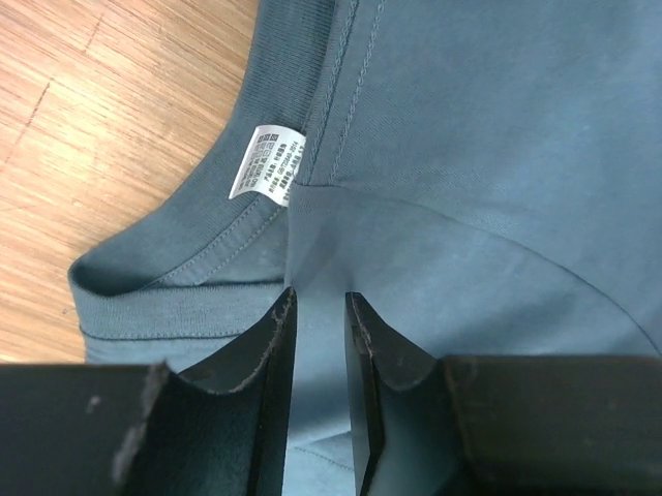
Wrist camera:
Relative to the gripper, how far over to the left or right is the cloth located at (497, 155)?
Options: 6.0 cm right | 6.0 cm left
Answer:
6.0 cm right
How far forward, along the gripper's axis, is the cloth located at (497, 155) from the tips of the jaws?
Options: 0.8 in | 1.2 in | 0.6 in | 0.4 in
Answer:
1.2 in
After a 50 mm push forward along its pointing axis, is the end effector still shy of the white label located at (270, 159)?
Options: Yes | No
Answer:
No
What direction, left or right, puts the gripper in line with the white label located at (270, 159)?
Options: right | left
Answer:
left
